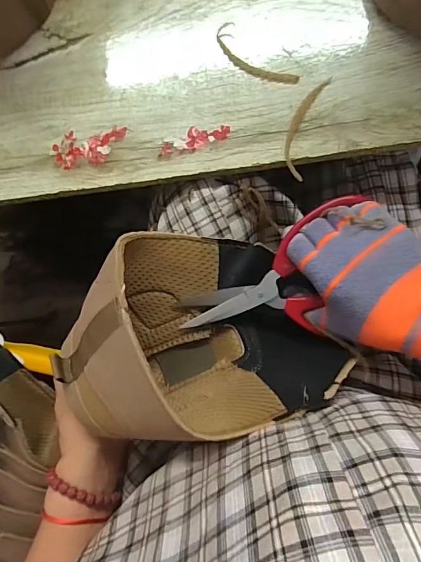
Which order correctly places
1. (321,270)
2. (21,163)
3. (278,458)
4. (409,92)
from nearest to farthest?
1. (278,458)
2. (321,270)
3. (409,92)
4. (21,163)

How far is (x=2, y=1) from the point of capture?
0.33 m

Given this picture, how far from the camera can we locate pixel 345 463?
0.20 m

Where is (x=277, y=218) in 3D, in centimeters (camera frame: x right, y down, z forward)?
(6.7, -6.3, 39.9)

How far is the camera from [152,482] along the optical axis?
26.5cm

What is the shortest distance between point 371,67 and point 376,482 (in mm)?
328

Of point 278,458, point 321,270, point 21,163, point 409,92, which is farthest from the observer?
point 21,163

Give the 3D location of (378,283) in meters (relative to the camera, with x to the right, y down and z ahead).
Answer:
(0.122, 0.002, 0.288)

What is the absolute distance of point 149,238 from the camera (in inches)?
13.07

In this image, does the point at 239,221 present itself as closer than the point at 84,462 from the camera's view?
No

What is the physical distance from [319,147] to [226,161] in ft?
0.27

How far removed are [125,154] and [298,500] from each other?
0.31 m

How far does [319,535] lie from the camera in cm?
16.2

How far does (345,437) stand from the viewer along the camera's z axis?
0.22 metres

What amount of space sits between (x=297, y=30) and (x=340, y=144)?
0.364ft

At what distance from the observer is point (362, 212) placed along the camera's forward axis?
0.30 meters

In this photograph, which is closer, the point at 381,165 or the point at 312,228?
the point at 312,228

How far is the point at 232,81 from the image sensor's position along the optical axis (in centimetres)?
36.1

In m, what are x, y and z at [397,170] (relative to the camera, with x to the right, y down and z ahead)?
(0.184, -0.108, 0.391)

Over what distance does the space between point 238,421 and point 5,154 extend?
32.8cm

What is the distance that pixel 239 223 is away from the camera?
0.38m

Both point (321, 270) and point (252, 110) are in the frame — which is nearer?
point (321, 270)
